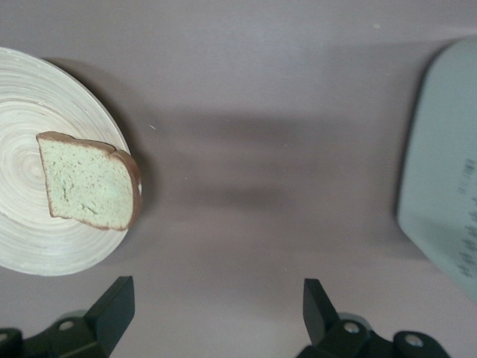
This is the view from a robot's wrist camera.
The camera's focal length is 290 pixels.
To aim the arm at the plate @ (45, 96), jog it 0.225 meters to the left and 0.139 meters up.
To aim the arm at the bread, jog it 0.178 meters to the left and 0.032 meters up.
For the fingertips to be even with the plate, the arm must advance 0.205 meters.
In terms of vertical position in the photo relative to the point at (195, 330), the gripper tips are further up.
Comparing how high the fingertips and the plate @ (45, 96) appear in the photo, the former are lower.
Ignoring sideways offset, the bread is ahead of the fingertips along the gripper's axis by 0.205 meters.
